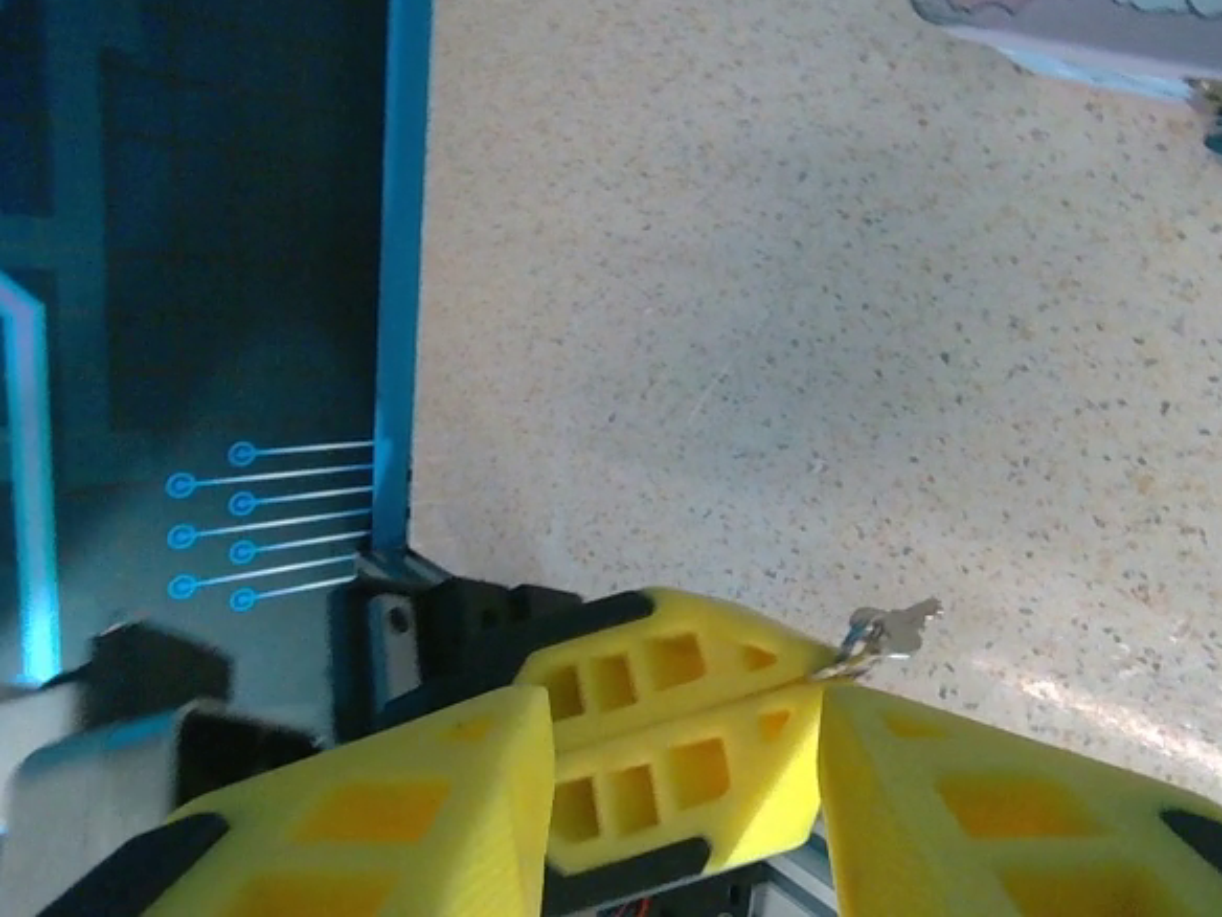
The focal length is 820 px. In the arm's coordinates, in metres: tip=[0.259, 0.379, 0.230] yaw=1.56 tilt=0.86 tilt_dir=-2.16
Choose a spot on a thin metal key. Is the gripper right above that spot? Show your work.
Thin metal key: pixel (881, 635)
Going straight down, the gripper lands at: (1184, 515)
Offset right in the picture ≈ -0.014 m
Offset up in the picture ≈ -0.006 m
Picture right, in the arm's axes = (cos(yaw), sin(yaw)) = (cos(1.56), sin(1.56)) = (0.011, 1.000)
Picture up, in the arm's axes = (-sin(yaw), cos(yaw)) = (-1.000, 0.011)
Move = offset right · picture right + offset up · picture up = -0.014 · (0.011, 1.000) + (-0.006) · (-1.000, 0.011) = (0.006, -0.014) m
Target = tip + move = (0.259, 0.379) + (0.006, -0.014) = (0.265, 0.365) m
Length of the move = √(0.006² + (-0.014)²) = 0.015 m
Lined up (within 0.02 m)? 0.015 < 0.02, so yes
